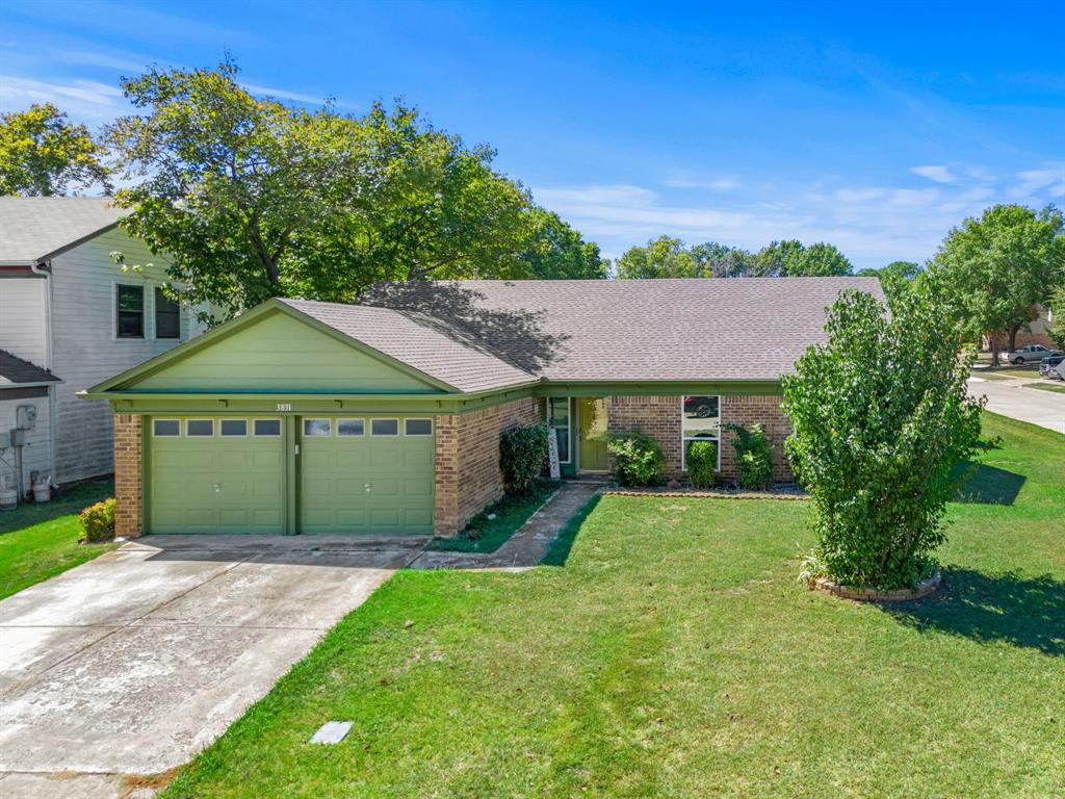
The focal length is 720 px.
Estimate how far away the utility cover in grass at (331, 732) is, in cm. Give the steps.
Opposite edges: (309, 742), (353, 722)
Actual size ≈ 40.1 cm
Size in the image = √((353 - 309)² + (742 - 722)²) = 48 px
Distance from the camera = focal length × actual size / size in the image = 720 × 40.1 / 48 = 601.5 cm
